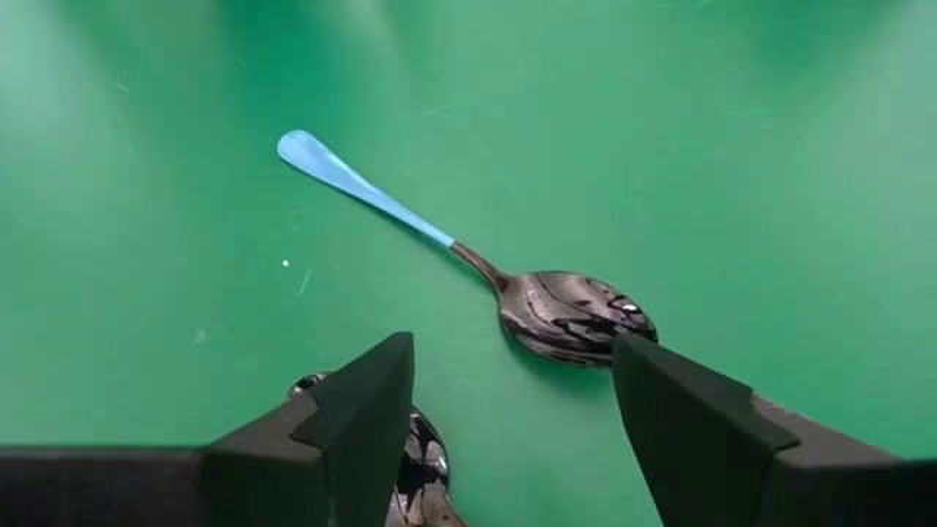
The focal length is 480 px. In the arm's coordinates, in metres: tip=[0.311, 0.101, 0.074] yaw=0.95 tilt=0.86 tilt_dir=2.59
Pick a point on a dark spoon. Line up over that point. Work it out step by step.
Dark spoon: pixel (417, 454)
Going straight down, the gripper lands at: (515, 417)
Offset right in the image ≈ -0.033 m
Offset up in the image ≈ -0.015 m
Image right, in the arm's axes = (cos(yaw), sin(yaw)) = (cos(0.95), sin(0.95)) = (0.582, 0.813)
Image up, in the arm's axes = (-sin(yaw), cos(yaw)) = (-0.813, 0.582)
Move = offset right * image right + offset up * image up = -0.033 * (0.582, 0.813) + (-0.015) * (-0.813, 0.582) = (-0.007, -0.036) m
New position = tip + move = (0.311, 0.101) + (-0.007, -0.036) = (0.304, 0.065) m
Length of the move = sqrt((-0.007)^2 + (-0.036)^2) = 0.037 m
Already lined up (within 0.02 m)? 0.037 >= 0.02, so no
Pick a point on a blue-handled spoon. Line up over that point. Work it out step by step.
Blue-handled spoon: pixel (571, 314)
Going straight down, the gripper lands at: (515, 417)
Offset right in the image ≈ 0.022 m
Offset up in the image ≈ 0.034 m
Image right, in the arm's axes = (cos(yaw), sin(yaw)) = (cos(0.95), sin(0.95)) = (0.582, 0.813)
Image up, in the arm's axes = (-sin(yaw), cos(yaw)) = (-0.813, 0.582)
Move = offset right * image right + offset up * image up = 0.022 * (0.582, 0.813) + 0.034 * (-0.813, 0.582) = (-0.015, 0.038) m
New position = tip + move = (0.311, 0.101) + (-0.015, 0.038) = (0.296, 0.139) m
Length of the move = sqrt((-0.015)^2 + 0.038^2) = 0.041 m
Already lined up (within 0.02 m)? 0.041 >= 0.02, so no
